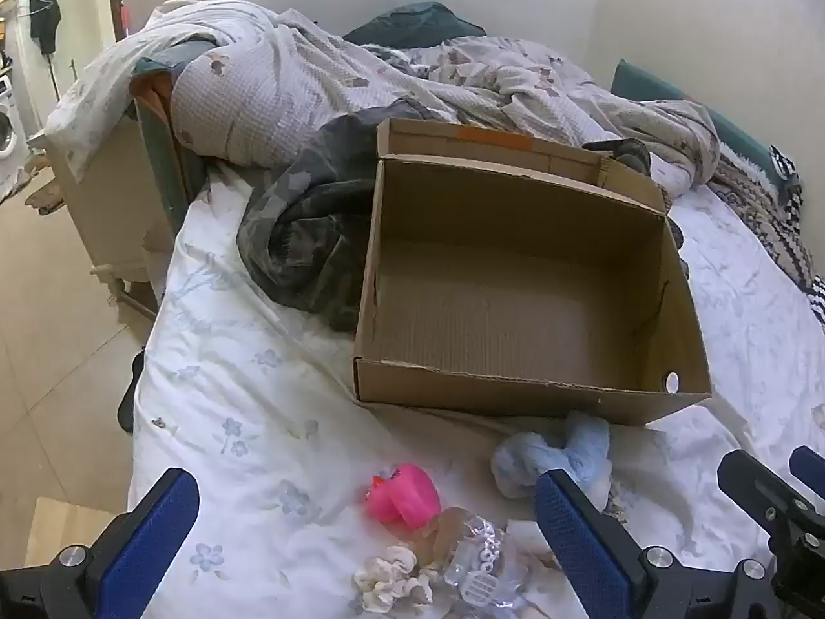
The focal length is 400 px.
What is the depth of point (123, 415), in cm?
79.2
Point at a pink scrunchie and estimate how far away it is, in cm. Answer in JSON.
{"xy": [404, 493], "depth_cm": 23.8}
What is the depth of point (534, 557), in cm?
23.6
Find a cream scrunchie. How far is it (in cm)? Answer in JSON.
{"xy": [391, 580], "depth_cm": 20.4}
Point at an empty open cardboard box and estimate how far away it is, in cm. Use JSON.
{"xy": [526, 296], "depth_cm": 36.9}
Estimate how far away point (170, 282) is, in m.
0.420
